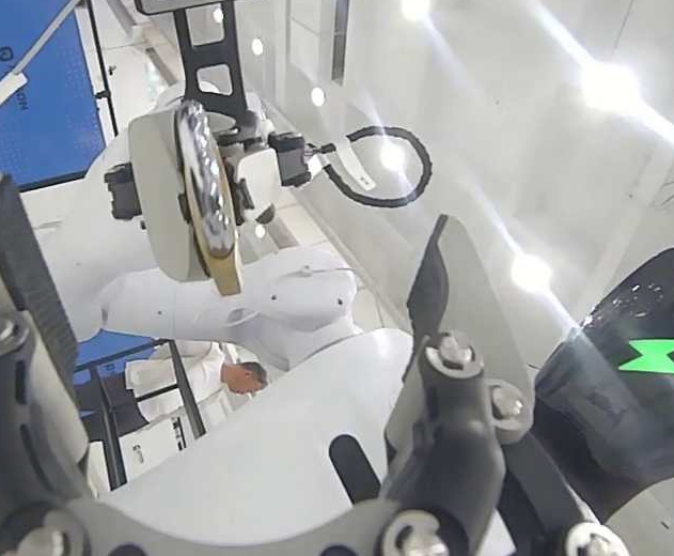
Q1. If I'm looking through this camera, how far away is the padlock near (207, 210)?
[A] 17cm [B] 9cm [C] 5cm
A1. [A]

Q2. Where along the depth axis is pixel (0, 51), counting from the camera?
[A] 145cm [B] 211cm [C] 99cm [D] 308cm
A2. [B]

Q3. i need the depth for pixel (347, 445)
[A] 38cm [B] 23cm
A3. [A]

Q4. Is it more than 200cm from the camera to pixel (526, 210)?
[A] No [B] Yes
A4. [B]

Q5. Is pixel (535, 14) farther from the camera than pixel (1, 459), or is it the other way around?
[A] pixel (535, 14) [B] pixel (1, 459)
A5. [A]

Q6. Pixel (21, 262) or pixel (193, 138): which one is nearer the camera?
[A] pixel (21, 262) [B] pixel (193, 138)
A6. [A]

